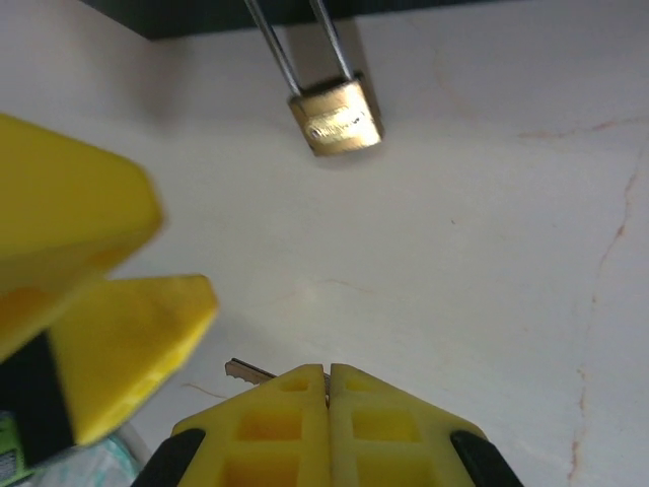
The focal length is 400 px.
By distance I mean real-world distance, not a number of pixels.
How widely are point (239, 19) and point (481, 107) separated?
112mm

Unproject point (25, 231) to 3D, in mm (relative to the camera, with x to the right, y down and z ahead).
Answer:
(-40, -2, 53)

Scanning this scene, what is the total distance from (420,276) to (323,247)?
0.139 feet

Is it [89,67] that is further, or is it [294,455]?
[89,67]

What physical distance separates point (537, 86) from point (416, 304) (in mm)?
88

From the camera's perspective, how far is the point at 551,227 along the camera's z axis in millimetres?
134

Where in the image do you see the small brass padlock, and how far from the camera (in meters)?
(337, 117), 0.146 meters

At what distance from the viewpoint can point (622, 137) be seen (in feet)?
0.41

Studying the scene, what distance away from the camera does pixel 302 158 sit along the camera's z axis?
0.17m

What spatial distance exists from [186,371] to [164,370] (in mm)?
72

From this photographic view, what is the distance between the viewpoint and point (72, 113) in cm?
24.3

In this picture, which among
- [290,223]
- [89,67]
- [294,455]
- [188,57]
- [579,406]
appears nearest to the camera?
[294,455]

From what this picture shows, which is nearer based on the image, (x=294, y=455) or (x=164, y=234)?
(x=294, y=455)

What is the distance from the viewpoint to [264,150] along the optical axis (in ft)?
0.60

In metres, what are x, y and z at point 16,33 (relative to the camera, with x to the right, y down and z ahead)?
(-0.207, -0.142, 0.267)

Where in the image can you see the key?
(248, 370)

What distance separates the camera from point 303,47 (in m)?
0.17

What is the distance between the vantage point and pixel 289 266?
0.18m

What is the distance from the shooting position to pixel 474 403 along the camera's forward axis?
0.14 m
